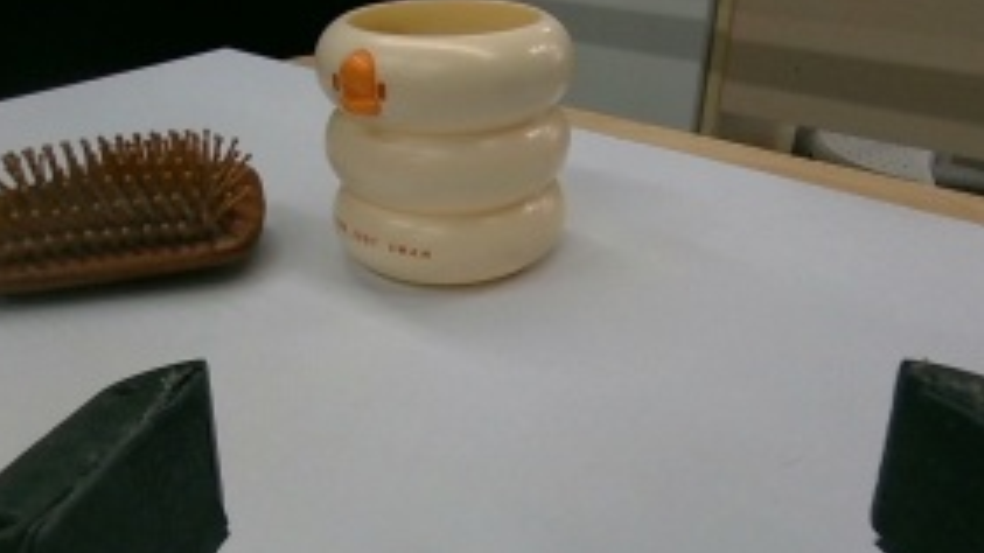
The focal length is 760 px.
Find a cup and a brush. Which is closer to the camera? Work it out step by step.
Cup: pixel (446, 138), depth ≈ 28.4 cm
Brush: pixel (96, 204), depth ≈ 32.4 cm
Comparison: 28.4 < 32.4
Answer: cup
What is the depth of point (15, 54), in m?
1.30
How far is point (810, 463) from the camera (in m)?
0.23
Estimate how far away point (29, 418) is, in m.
0.25
